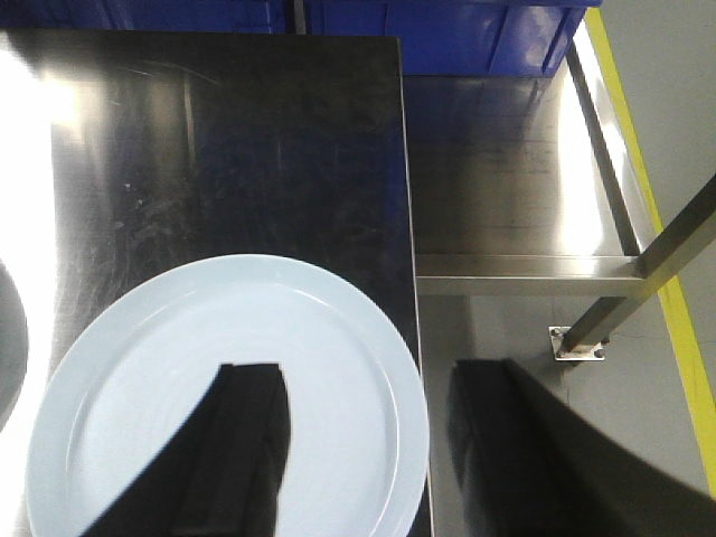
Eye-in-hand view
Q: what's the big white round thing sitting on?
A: the shiny metal table
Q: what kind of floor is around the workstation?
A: It's a plain grey floor with a yellow line along it.
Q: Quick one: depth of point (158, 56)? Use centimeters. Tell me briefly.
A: 42.4cm from the camera.
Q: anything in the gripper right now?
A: no, nothing held
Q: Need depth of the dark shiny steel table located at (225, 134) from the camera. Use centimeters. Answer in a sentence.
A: It's 38.6cm away.
